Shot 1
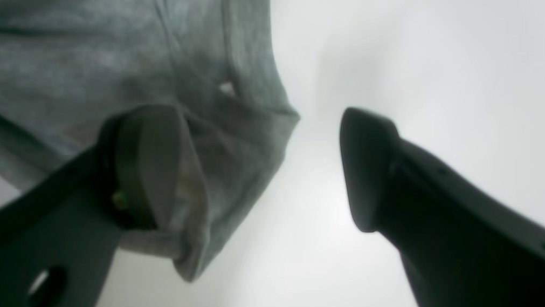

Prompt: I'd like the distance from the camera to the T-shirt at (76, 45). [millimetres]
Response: 123 mm

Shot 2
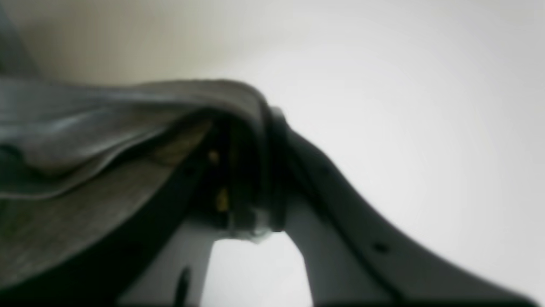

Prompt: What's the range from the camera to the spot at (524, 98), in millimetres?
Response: 244 mm

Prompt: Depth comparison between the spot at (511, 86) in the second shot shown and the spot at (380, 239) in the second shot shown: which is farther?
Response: the spot at (511, 86) in the second shot shown

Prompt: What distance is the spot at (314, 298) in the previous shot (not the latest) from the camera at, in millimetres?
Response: 201 mm

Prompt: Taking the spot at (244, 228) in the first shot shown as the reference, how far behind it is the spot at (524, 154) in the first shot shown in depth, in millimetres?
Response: 33 mm

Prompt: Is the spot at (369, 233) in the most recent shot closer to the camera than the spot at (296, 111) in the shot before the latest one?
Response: yep

